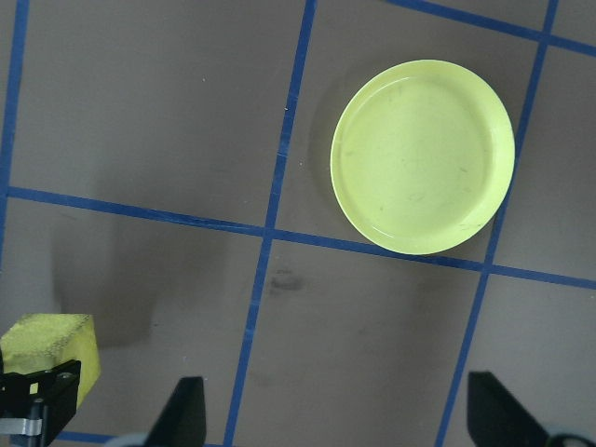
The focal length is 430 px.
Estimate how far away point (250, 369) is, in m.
0.45
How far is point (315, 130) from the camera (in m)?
0.41
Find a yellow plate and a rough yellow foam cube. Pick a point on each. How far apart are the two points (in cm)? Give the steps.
Yellow plate: at (423, 148), depth: about 42.6 cm
Rough yellow foam cube: at (42, 340), depth: about 32.5 cm
Difference in the image plane: about 35.6 cm
Depth difference = 42.6 - 32.5 = 10.1 cm
Total distance = sqrt(difference in the image plane^2 + depth difference^2) = sqrt(35.6^2 + 10.1^2) = 37.0 cm
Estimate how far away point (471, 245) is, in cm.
45.4
